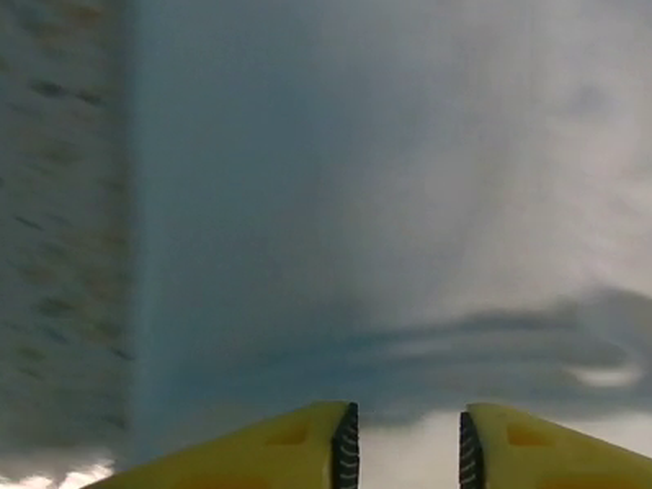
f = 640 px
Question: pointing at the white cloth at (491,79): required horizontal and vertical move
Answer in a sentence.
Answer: Shift 1 centimetre right and 4 centimetres up.

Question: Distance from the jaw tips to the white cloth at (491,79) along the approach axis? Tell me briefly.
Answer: 4 centimetres ahead.

